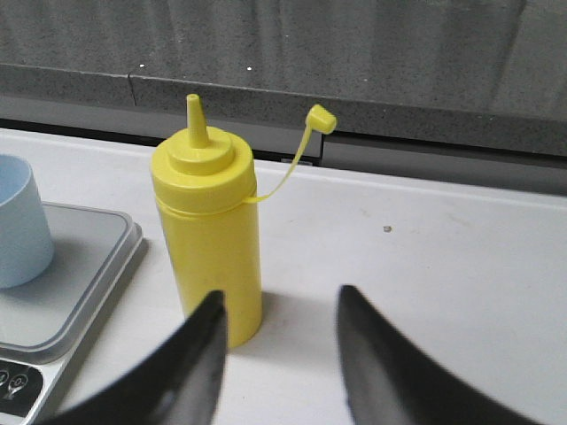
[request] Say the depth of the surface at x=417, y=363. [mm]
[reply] 77 millimeters
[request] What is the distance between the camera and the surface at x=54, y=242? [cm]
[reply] 38 centimeters
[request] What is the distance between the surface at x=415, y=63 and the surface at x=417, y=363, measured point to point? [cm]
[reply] 51 centimeters
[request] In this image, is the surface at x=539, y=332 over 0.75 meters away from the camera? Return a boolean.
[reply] false
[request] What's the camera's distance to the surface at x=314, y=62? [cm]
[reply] 53 centimeters
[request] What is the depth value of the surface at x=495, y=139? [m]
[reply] 0.45 meters
